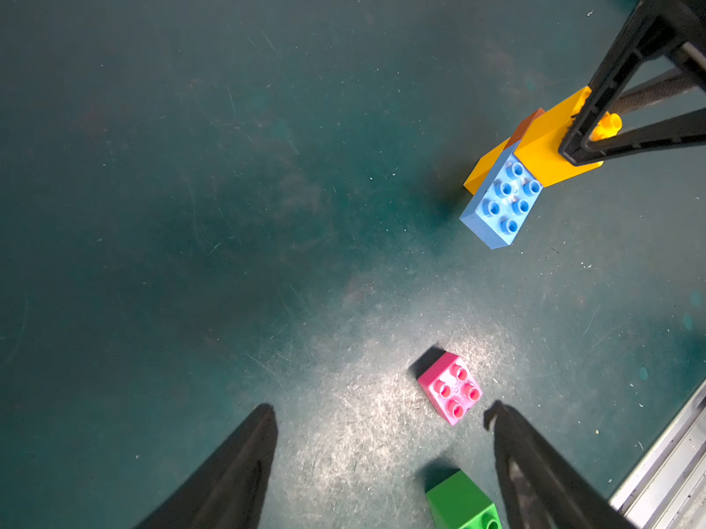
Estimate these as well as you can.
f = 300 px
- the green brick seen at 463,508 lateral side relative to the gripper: Right.
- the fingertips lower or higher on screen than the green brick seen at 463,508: Higher.
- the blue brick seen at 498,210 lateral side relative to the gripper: Right.
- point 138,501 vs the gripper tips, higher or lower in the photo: Lower.
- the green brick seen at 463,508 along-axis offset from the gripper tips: 3.7 cm.
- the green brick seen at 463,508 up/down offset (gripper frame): Down: 12.6 cm.
